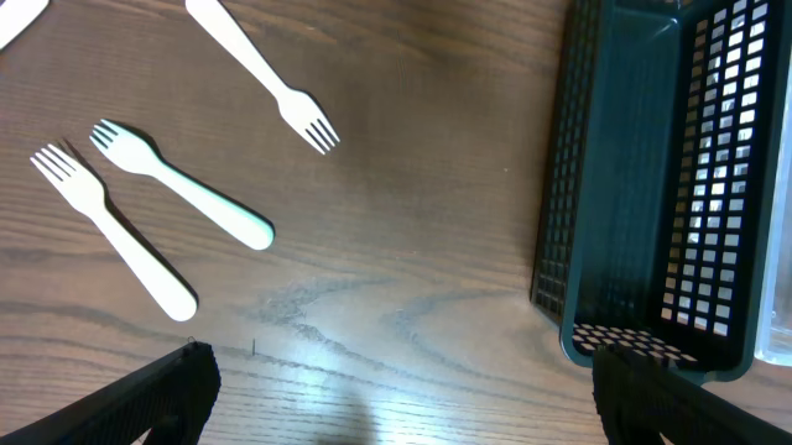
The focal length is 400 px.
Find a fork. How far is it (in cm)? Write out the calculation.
Location: (69, 177)
Edges: (44, 148), (193, 314)
Apparent span = √((193 - 44)² + (314 - 148)²) = 223 px
Physical span ≈ 16.8 cm
Distance from the camera = focal length · physical span / apparent span = 400 · 16.8 / 223 = 30.1 cm
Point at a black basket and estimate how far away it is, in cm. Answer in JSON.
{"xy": [672, 93], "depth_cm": 33.9}
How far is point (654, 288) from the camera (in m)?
0.330
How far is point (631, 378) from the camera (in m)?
0.077
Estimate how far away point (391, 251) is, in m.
0.322
